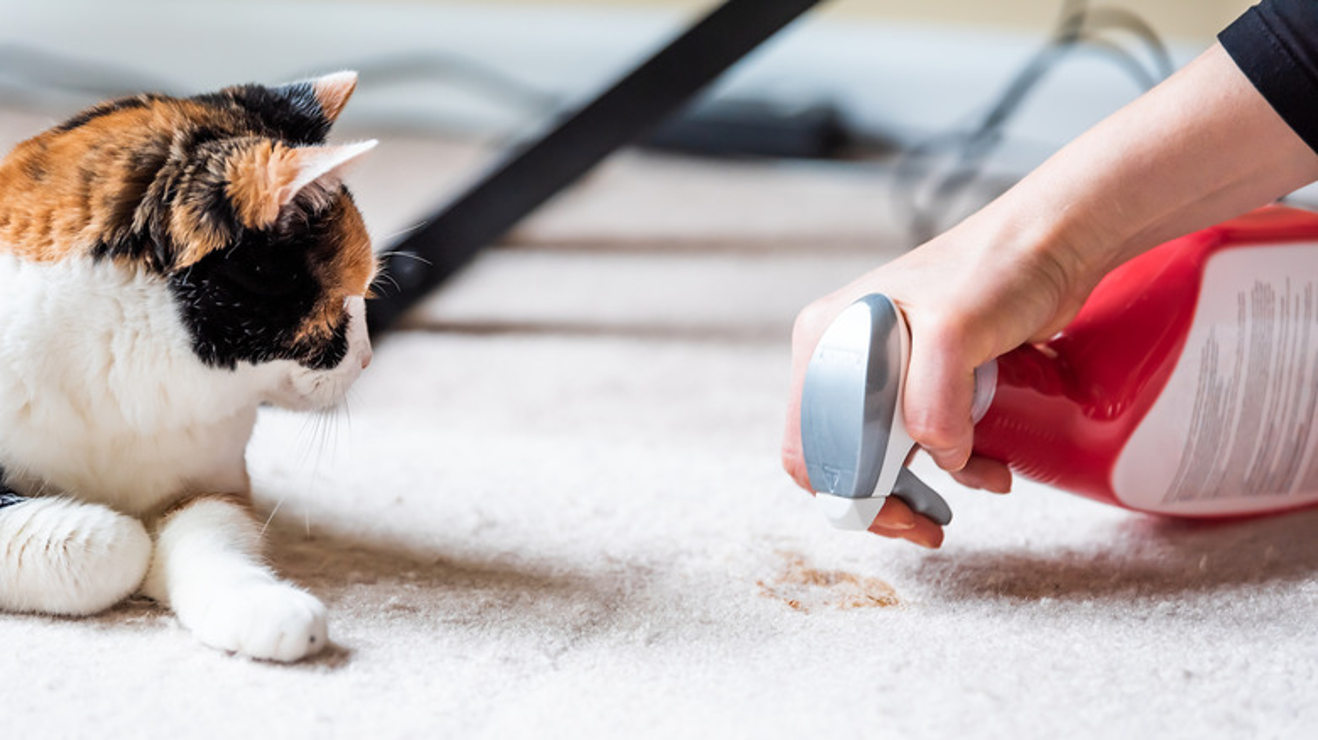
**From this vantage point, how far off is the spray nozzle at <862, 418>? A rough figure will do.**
The camera is 0.67 meters from the spray nozzle at <862, 418>.

